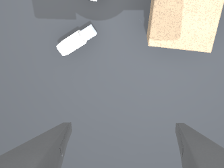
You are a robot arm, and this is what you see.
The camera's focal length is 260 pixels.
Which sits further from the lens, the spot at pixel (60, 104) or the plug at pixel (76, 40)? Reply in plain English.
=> In this photo, of the plug at pixel (76, 40) and the spot at pixel (60, 104), the more distant one is the spot at pixel (60, 104).
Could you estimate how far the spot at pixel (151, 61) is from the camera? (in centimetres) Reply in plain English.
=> Relative to the camera, the spot at pixel (151, 61) sits at a depth of 30.4 centimetres.
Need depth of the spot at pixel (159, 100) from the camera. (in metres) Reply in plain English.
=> In this image, the depth of the spot at pixel (159, 100) is roughly 0.325 metres.
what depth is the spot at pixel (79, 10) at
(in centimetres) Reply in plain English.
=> The range from the camera to the spot at pixel (79, 10) is 28.8 centimetres.
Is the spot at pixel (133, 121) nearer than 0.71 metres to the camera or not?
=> yes
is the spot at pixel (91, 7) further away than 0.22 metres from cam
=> yes
